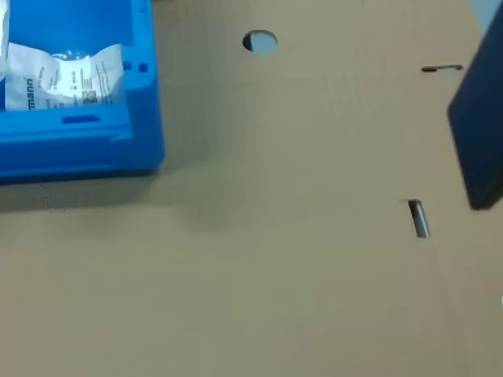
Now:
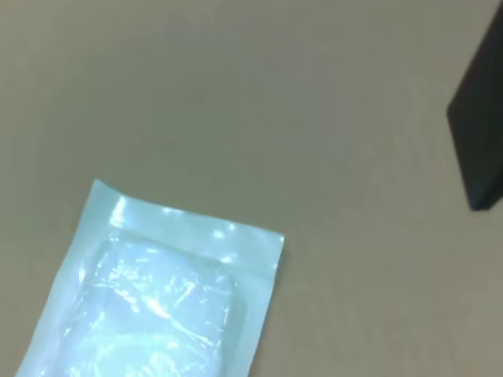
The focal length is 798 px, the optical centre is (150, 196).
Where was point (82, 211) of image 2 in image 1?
out of view
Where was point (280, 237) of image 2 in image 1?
out of view
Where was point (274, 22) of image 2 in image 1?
[273, 365]
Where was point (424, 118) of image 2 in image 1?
out of view
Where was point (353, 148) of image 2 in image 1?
out of view
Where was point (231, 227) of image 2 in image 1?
out of view
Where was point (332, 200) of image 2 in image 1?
out of view
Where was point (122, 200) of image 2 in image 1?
out of view
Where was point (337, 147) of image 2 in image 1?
out of view
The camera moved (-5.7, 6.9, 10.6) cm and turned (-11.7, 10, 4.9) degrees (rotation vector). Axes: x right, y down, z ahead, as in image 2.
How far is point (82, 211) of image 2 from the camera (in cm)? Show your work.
In image 1: out of view, so can't triangulate
Depth ~ 28.0 cm
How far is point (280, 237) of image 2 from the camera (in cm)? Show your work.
In image 1: out of view, so can't triangulate
Depth ~ 27.5 cm
